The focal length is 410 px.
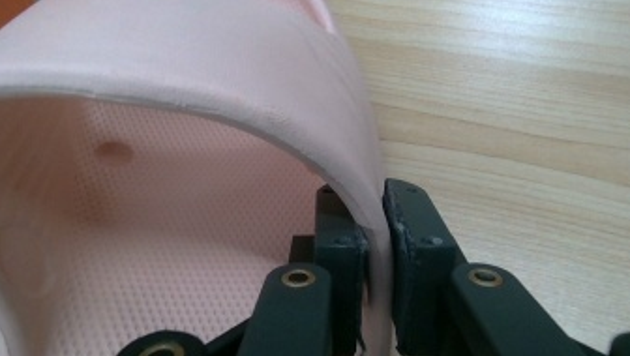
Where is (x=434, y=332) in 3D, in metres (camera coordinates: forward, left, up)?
(0.077, -0.023, -0.030)

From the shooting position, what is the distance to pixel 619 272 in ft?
0.41

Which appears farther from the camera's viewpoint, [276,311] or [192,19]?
[192,19]

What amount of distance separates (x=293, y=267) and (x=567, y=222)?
0.11m

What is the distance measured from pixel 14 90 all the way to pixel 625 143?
0.18 m

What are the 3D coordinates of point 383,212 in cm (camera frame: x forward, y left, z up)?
(8.6, -1.5, -0.7)

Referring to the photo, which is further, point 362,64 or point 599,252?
point 362,64

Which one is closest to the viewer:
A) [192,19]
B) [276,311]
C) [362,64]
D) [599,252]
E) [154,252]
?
[276,311]

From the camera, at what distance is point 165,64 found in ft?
0.25

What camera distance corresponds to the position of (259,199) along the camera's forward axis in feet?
0.51

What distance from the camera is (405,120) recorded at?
0.16 meters

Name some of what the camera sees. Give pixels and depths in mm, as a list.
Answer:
- pink slipper [164, 156]: 167 mm

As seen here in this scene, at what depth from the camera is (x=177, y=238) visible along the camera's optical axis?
15.0cm

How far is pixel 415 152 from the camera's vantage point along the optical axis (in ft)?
0.51

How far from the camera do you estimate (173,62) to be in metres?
0.08

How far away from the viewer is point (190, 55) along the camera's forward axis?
0.08m

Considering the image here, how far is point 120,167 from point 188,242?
4.7 centimetres

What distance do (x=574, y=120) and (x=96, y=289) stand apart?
18.2 centimetres
